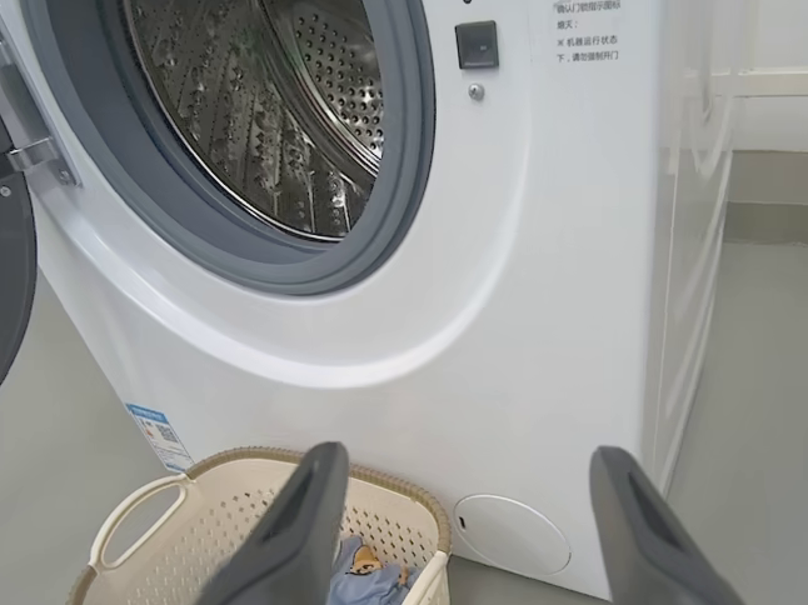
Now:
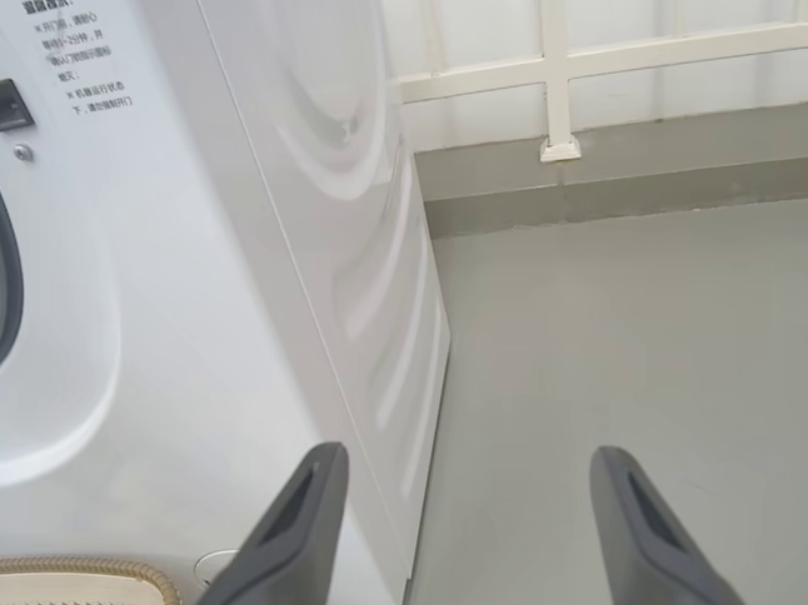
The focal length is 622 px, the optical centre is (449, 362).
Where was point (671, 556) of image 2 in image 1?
on the gripper
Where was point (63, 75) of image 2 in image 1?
[562, 23]
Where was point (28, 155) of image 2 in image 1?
[479, 95]
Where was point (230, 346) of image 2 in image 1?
[601, 307]
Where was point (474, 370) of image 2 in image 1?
[728, 385]
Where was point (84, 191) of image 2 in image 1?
[526, 136]
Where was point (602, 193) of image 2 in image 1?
out of view
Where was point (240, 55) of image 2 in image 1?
[694, 26]
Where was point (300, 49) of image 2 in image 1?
[715, 27]
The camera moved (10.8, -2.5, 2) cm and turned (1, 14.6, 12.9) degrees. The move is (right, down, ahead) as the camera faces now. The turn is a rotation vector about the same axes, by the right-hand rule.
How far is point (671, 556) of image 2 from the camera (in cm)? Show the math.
Same point in image 1: it moves with the camera, so can't triangulate
Depth ≈ 8.2 cm
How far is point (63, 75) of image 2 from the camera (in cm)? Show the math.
Same point in image 1: (562, 23)
Lens distortion: too large to triangulate
Depth ≈ 25.7 cm
